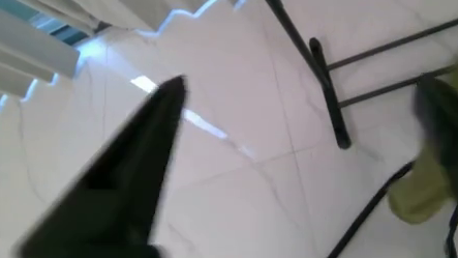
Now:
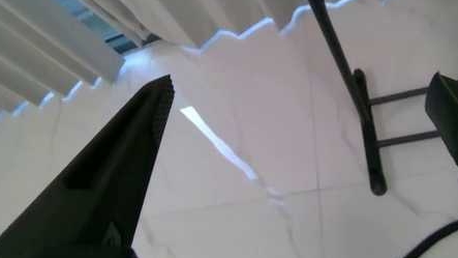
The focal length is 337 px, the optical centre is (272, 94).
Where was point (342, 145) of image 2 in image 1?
[308, 110]
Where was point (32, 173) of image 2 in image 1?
[10, 180]
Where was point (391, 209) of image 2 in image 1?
[356, 160]
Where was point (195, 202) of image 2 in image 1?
[185, 180]
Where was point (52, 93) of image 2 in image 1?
[6, 96]
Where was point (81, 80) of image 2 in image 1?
[35, 79]
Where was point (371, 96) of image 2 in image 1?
[328, 63]
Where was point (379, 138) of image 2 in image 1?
[340, 99]
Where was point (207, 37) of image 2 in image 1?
[162, 19]
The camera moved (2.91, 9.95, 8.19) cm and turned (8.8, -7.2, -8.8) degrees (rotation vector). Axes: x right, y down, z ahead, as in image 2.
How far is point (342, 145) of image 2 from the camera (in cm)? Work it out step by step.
Same point in image 1: (308, 110)
Lens distortion: small
With the camera's turn undone = (308, 110) rotated by (-8.8, 7.2, 8.8) degrees = (346, 172)
Parallax in y = 172 - 145 = 27 px
Pixels from centre = 172 - 94 = 78 px
Depth = (focal length · move down - pixels from centre · move ahead) / parallax = (337 · 9.95 - 78 · 8.19) / 27 = (3353.15 - 638.82) / 27 = 2714.33 / 27 = 100.5 cm
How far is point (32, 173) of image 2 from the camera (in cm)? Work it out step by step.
Same point in image 1: (10, 180)
Lens distortion: small
With the camera's turn undone = (10, 180) rotated by (-8.8, 7.2, 8.8) degrees = (50, 190)
Parallax in x = 50 - 32 = 18 px
Pixels from centre = 50 - 272 = -222 px
Depth = (focal length · move right - pixels from centre · move ahead) / parallax = (337 · 2.91 - (-222) · 8.19) / 18 = (980.67 - (-1818.18)) / 18 = 2798.85 / 18 = 155.5 cm
